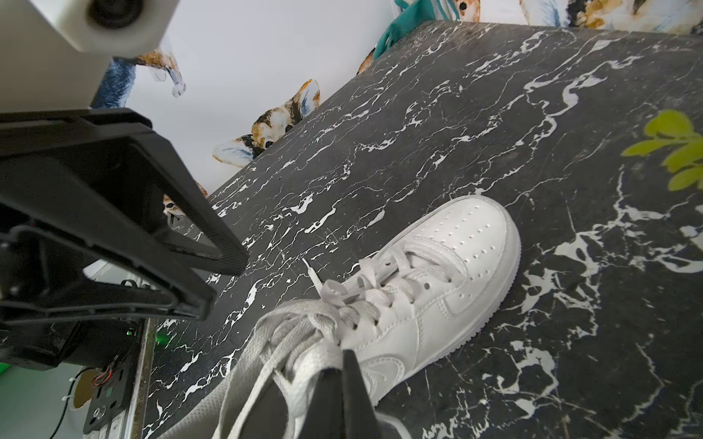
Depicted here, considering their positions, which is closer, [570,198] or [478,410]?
[478,410]

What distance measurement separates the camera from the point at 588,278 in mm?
179

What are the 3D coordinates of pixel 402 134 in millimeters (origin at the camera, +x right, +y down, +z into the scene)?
(90, -121, 361)

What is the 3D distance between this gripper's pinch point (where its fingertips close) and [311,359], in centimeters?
3.2

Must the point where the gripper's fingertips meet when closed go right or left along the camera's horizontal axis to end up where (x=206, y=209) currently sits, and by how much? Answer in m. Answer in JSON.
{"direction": "left", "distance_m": 0.072}

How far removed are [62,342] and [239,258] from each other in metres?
0.386

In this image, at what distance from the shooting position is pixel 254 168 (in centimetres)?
52.2

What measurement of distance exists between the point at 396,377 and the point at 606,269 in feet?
0.557

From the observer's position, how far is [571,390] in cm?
15.4

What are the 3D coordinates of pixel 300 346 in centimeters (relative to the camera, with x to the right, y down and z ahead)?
(-2.1, 6.1, 13.0)

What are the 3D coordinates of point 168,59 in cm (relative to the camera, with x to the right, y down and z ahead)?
(-32.7, -28.7, 46.4)

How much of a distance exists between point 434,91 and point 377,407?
15.52 inches

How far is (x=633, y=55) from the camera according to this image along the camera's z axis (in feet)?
0.850

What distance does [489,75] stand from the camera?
0.344 metres

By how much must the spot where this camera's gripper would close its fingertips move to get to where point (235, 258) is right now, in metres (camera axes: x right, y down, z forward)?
(-0.057, -0.032, 0.037)

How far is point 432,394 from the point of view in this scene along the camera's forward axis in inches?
7.25

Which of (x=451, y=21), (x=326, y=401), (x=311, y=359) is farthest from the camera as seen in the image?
(x=451, y=21)

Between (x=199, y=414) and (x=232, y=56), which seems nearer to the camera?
(x=199, y=414)

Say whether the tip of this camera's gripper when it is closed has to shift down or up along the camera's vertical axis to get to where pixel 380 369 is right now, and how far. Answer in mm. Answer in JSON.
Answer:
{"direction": "down", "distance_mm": 30}

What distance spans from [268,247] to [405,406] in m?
0.254

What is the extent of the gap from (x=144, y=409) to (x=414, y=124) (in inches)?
19.77

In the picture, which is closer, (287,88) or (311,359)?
(311,359)

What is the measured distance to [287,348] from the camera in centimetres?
13.0

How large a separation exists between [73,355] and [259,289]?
0.270 m

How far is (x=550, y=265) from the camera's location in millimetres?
193

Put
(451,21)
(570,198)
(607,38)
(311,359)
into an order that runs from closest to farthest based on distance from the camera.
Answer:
(311,359), (570,198), (607,38), (451,21)

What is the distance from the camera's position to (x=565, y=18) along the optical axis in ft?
1.119
